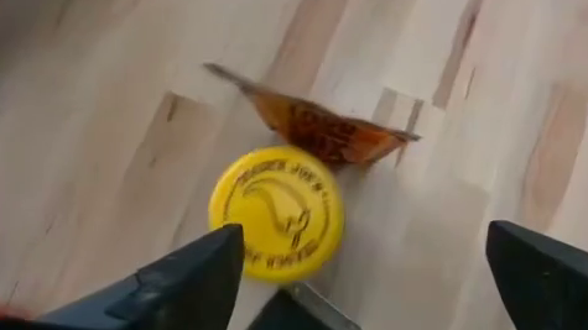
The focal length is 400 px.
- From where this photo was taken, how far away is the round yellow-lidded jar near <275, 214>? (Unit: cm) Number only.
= 14.1
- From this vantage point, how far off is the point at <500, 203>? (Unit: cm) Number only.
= 24.6
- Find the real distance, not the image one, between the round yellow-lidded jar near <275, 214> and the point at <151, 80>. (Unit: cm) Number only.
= 17.2
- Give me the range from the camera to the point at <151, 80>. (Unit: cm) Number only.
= 27.1
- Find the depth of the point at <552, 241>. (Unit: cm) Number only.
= 8.5
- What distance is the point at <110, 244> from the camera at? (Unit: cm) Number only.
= 25.2
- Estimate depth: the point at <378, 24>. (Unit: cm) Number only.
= 27.2
